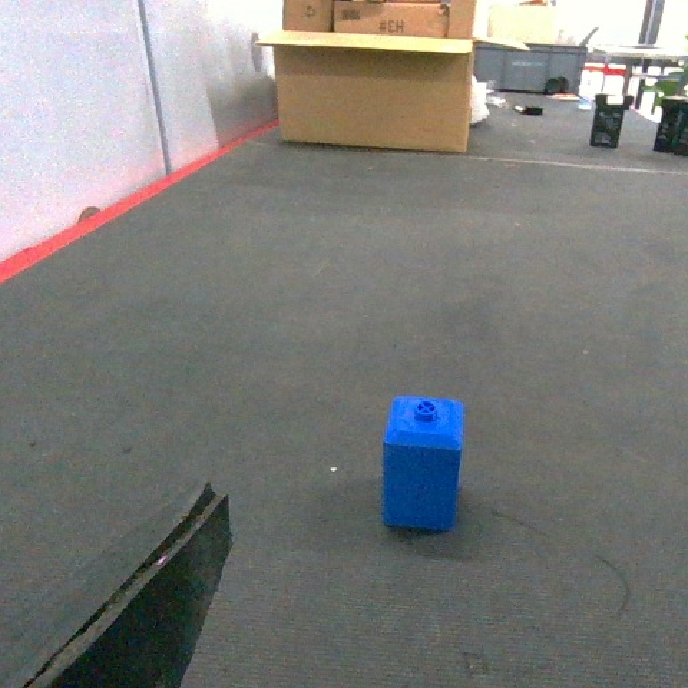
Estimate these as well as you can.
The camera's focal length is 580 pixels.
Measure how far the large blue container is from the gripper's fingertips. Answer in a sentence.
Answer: The distance separating the large blue container from the fingertips is 22.8 cm.
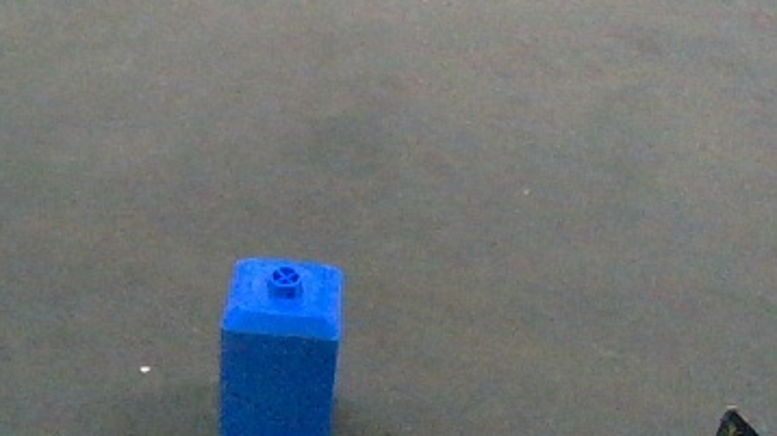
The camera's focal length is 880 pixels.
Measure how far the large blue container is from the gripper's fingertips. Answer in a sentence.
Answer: The distance separating the large blue container from the fingertips is 22.6 cm.
